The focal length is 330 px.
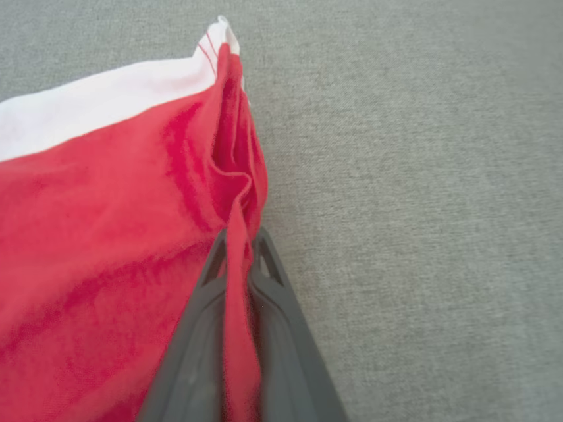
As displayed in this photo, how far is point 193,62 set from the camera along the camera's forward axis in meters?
0.152

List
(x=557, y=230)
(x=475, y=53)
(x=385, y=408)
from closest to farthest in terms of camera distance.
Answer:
(x=385, y=408) < (x=557, y=230) < (x=475, y=53)

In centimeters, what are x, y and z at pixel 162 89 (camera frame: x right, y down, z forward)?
(-5.4, -5.5, 14.4)

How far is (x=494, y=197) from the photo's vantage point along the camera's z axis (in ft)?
0.458

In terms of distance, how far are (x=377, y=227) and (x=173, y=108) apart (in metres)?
0.098

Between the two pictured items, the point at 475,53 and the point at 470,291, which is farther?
the point at 475,53

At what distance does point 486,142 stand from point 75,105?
0.612 ft

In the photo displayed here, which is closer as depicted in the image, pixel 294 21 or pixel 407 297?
pixel 407 297

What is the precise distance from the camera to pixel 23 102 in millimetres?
140

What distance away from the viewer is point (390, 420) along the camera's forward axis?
10.6 centimetres

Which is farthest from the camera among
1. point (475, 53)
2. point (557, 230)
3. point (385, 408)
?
point (475, 53)

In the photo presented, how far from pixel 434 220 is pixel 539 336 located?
5.6 cm

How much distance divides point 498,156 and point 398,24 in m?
0.089

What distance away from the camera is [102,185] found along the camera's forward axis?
4.85 inches

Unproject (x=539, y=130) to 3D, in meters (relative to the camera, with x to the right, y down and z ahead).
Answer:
(0.119, -0.037, 0.157)

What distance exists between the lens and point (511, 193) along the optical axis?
14.1 cm

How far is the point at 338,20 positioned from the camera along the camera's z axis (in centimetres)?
17.9

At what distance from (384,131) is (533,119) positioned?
0.074 m

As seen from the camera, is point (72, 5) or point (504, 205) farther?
point (72, 5)

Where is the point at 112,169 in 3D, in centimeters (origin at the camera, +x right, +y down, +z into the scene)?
(-6.9, -1.7, 12.6)

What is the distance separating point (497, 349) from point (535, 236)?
0.050m

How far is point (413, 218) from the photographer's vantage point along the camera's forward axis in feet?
0.437

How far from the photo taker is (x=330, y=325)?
0.378 feet
